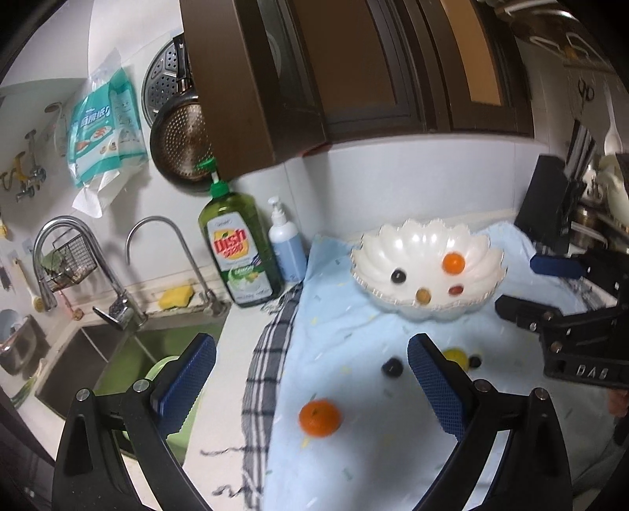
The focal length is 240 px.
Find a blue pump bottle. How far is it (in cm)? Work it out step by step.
Location: (287, 247)
Endpoints: (271, 198), (300, 281)
Apparent size = sqrt((300 - 271)^2 + (281 - 198)^2) = 88 px
Real size ≈ 17.5 cm
Depth = focal length * real size / apparent size = 240 * 17.5 / 88 = 47.7 cm
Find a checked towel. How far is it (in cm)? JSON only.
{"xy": [267, 373], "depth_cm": 32.5}
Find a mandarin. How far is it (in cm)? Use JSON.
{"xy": [319, 417], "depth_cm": 22.3}
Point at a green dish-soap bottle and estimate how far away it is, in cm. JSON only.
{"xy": [238, 255], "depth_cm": 41.4}
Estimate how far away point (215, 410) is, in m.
0.279
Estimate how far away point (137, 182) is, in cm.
43.7
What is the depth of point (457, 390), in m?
0.064
